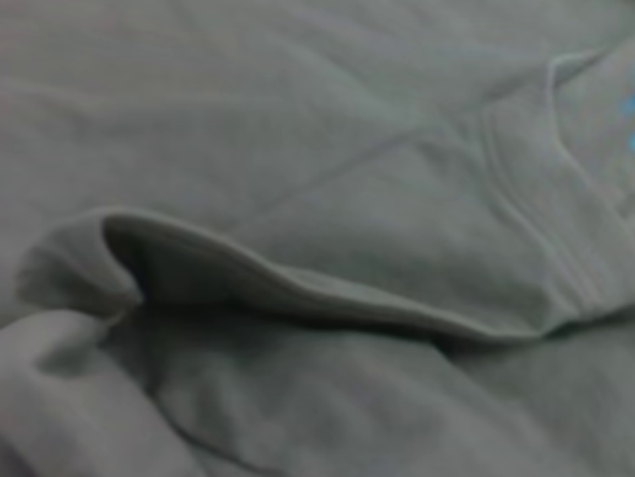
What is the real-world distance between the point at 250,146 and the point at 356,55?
0.060 meters

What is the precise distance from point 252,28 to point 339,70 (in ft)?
0.116

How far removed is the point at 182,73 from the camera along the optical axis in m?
0.344

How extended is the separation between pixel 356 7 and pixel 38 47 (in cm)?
11.5

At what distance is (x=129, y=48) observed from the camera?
347 millimetres

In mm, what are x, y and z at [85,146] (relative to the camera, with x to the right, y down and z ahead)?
(-73, -29, 318)

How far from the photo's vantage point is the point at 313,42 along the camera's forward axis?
0.363m

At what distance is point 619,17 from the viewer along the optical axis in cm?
40.0

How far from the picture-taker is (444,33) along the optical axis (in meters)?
0.377

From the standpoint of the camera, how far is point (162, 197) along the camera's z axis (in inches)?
12.25

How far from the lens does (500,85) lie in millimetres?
365

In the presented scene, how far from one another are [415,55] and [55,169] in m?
0.136

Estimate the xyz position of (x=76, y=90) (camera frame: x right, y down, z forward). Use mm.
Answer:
(-78, -48, 331)

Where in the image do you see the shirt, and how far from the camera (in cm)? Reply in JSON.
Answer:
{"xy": [298, 125], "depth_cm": 33.6}

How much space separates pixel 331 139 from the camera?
0.335 meters
